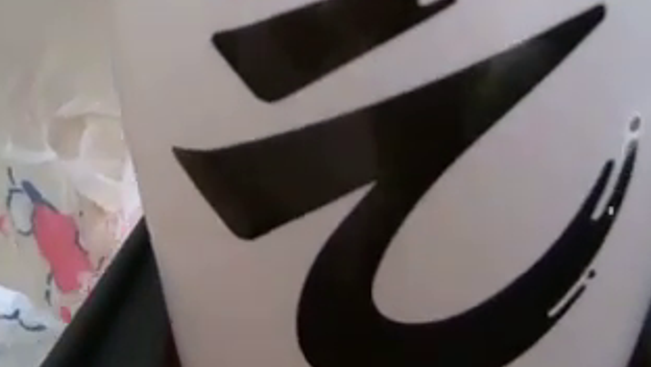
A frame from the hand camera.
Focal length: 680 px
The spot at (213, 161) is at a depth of 6 centimeters.
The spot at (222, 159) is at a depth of 6 centimeters.
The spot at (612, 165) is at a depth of 6 centimeters.
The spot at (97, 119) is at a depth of 41 centimeters.
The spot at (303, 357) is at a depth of 7 centimeters.
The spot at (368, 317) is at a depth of 7 centimeters.
